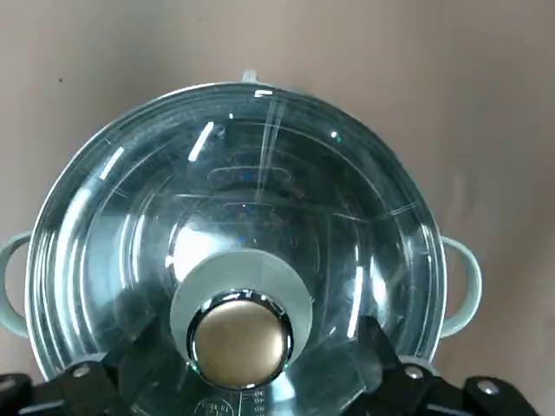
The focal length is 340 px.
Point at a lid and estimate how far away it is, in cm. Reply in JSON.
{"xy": [228, 205], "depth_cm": 21.1}
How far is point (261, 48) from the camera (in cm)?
32.1
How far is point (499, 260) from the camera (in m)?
0.353
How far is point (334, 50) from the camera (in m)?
0.326
